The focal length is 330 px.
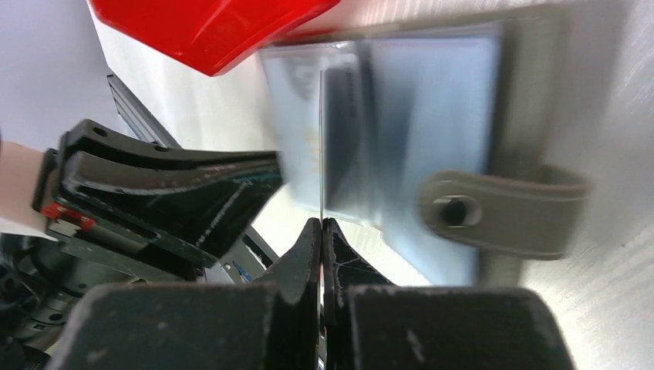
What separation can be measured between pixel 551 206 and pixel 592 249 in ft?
0.069

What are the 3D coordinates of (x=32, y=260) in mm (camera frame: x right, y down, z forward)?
(-153, 39, 173)

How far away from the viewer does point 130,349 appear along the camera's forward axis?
0.030 metres

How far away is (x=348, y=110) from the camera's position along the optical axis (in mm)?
158

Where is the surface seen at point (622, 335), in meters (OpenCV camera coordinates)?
(0.102, 0.051, 0.113)

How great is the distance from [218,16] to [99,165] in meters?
0.089

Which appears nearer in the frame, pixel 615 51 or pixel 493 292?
pixel 493 292

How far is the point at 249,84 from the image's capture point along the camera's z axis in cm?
23.7

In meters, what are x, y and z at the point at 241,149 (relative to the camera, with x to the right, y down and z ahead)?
(-0.074, -0.032, 0.291)

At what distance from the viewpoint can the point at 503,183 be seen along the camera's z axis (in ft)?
0.376

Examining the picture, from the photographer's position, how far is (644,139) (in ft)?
0.295

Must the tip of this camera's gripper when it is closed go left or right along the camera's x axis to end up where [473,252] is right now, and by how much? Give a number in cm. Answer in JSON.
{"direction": "right", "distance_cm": 6.3}

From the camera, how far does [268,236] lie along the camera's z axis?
0.321m

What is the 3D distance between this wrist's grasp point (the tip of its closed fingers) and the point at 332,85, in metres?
0.065

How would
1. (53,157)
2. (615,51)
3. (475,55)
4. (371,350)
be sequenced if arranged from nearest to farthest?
1. (371,350)
2. (615,51)
3. (475,55)
4. (53,157)

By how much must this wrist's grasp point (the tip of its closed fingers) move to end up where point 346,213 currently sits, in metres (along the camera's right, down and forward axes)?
(0.014, -0.002, 0.037)

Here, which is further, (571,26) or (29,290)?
(29,290)

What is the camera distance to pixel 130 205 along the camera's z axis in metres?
0.165

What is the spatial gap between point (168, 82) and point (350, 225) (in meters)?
0.282

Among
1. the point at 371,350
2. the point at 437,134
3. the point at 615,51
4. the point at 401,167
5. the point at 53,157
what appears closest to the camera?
the point at 371,350

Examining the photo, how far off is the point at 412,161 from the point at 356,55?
0.170 feet

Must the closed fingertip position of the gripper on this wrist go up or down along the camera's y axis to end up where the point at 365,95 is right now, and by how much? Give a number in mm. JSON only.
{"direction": "up", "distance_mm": 58}

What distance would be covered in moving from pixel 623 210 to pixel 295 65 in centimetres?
13.9

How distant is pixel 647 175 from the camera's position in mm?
92

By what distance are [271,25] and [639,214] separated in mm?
145

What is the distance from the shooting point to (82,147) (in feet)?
0.550

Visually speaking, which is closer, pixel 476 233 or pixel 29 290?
pixel 476 233
